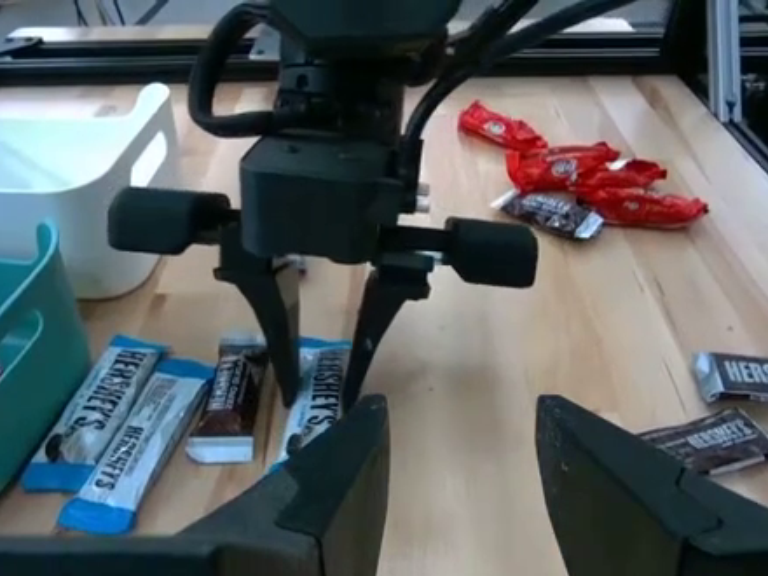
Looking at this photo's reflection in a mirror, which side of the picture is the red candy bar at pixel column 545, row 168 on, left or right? Left.
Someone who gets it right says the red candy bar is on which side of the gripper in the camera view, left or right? Right.
